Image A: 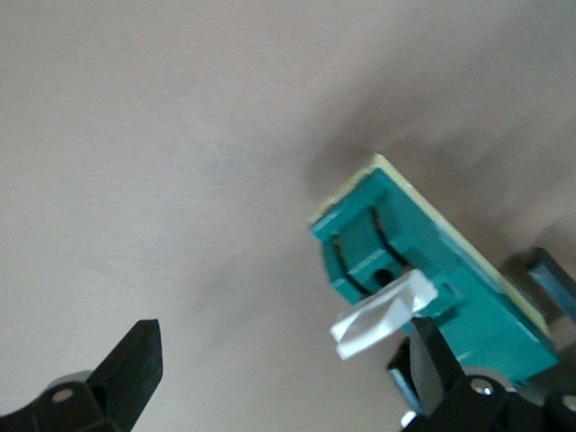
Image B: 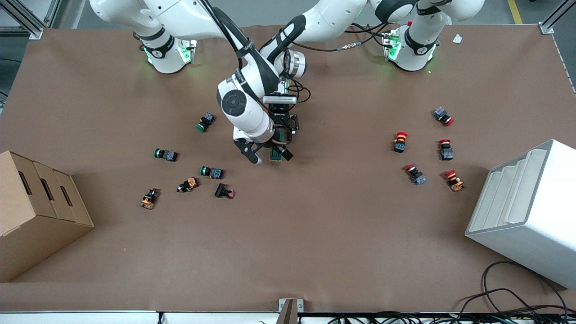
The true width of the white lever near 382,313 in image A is 1.6 centimeters.
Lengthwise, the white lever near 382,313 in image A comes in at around 4.4 centimeters.
